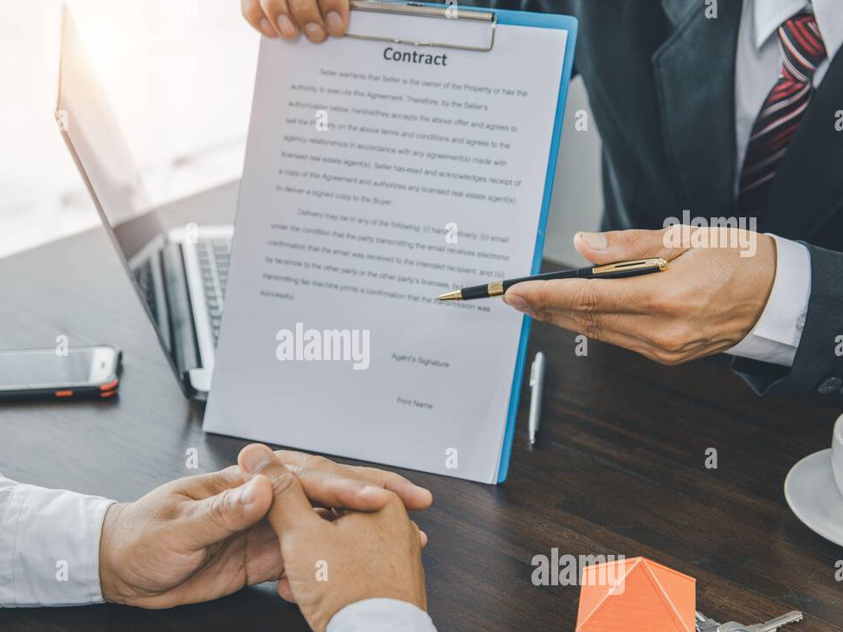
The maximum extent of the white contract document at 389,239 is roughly 293 mm.
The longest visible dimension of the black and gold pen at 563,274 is 142 mm.
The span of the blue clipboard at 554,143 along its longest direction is 293 mm.
